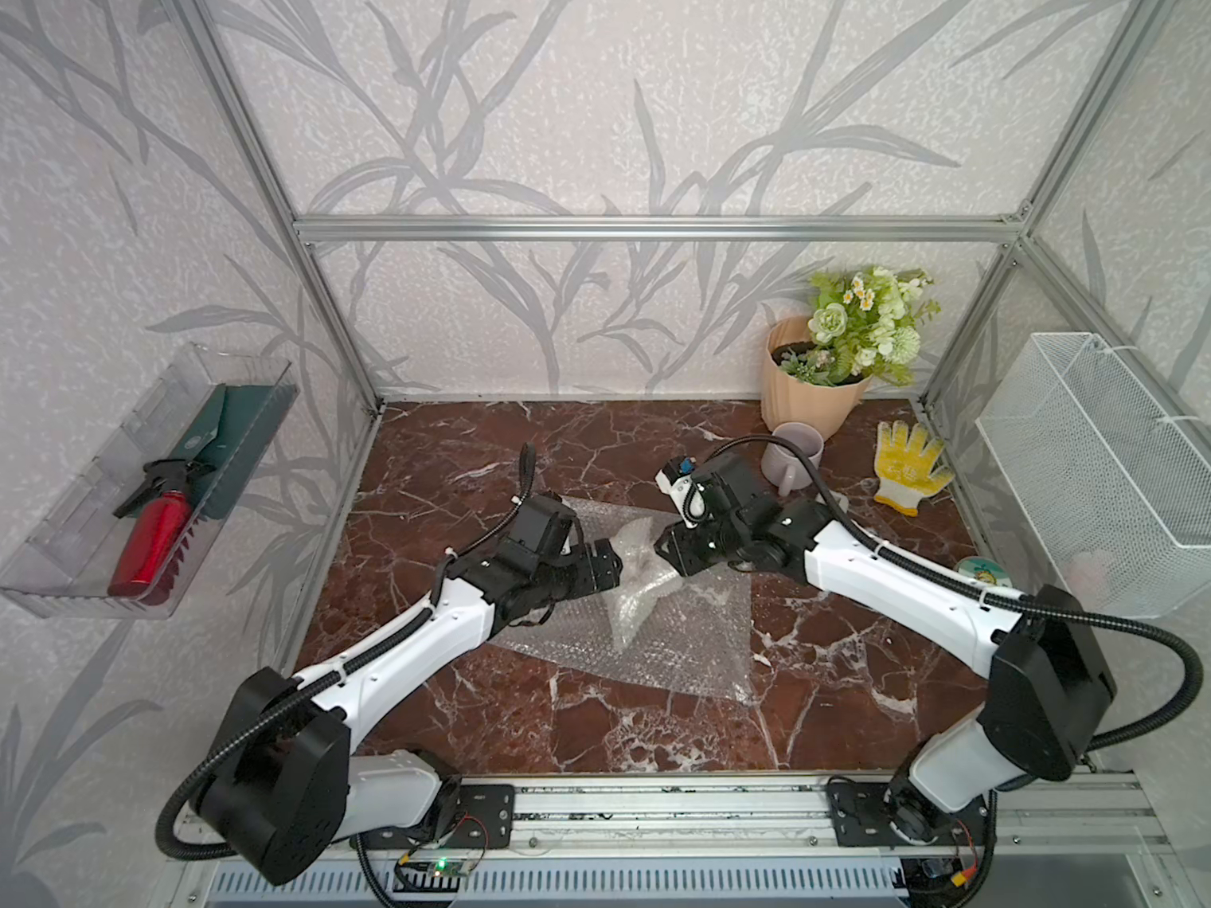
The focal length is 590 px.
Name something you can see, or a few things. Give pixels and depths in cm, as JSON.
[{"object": "pale pink mug", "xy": [782, 466], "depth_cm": 103.4}, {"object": "terracotta flower pot", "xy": [787, 398], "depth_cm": 105.1}, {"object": "green garden trowel", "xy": [248, 420], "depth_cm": 69.8}, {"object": "red handled pruning shears", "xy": [145, 561], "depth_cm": 57.7}, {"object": "yellow work glove", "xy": [904, 467], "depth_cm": 111.3}, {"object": "aluminium mounting rail", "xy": [749, 818], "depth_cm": 76.5}]
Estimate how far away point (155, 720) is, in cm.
70.9
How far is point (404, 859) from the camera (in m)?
0.710
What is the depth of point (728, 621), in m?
0.920
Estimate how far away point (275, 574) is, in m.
0.946
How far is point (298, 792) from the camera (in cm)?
40.4
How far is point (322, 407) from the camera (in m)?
1.093
